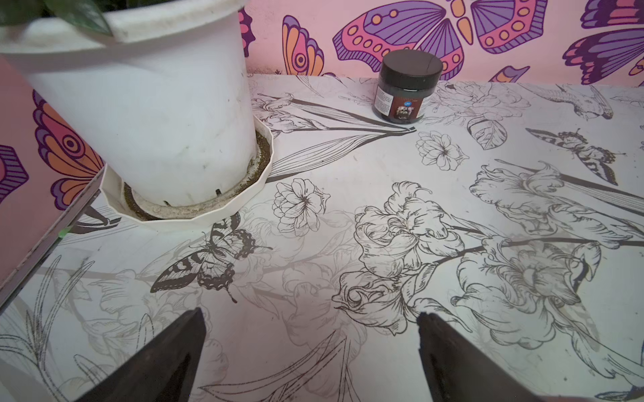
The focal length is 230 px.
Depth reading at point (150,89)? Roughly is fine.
It's 132 millimetres away.

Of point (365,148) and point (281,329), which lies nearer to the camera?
That would be point (281,329).

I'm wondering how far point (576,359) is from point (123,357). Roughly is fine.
It's about 287 millimetres.

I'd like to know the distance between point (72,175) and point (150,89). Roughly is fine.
Roughly 248 millimetres.

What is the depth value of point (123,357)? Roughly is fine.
144 millimetres or so.

